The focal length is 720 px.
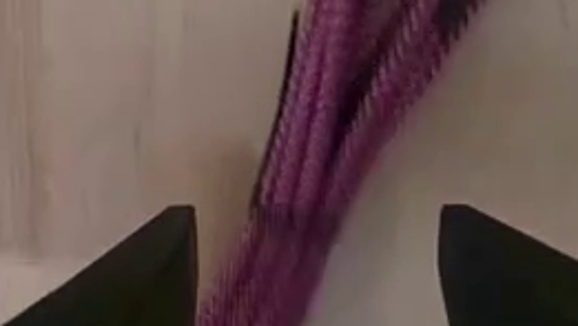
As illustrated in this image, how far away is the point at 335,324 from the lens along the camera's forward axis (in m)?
0.136

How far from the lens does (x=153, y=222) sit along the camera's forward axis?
10.0cm

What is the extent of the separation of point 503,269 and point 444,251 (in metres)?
0.020

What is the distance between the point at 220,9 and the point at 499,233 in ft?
0.196

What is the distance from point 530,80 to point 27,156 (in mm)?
91

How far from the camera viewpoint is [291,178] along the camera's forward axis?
119mm

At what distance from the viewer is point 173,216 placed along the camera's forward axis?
0.101m

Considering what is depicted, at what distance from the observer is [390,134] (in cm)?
12.1

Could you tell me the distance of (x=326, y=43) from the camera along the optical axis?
0.370ft

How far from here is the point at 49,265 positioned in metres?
0.140

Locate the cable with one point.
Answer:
[386, 45]

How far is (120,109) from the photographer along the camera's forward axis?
129 millimetres

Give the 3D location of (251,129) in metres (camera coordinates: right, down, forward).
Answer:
(-0.007, -0.006, 0.128)

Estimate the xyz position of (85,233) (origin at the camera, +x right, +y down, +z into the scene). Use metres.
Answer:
(-0.039, 0.014, 0.137)

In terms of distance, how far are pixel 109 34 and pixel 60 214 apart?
3.7cm
